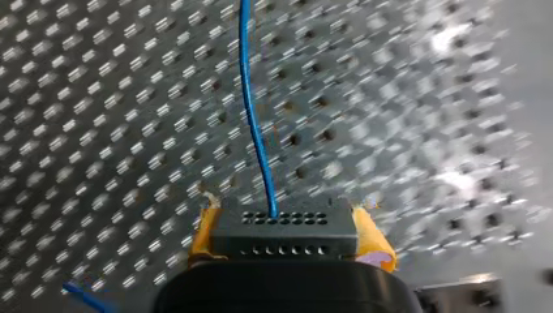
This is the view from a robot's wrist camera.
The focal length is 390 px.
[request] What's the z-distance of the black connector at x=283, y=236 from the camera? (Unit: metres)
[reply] 0.111 metres
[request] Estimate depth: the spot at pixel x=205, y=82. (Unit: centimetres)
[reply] 23.0 centimetres
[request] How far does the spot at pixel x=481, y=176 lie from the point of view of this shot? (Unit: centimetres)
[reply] 21.4 centimetres
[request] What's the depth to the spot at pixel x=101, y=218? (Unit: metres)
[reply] 0.237 metres
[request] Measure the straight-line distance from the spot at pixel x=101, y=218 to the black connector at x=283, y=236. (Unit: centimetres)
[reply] 16.6 centimetres
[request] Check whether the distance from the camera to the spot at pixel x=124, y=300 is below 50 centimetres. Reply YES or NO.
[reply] YES
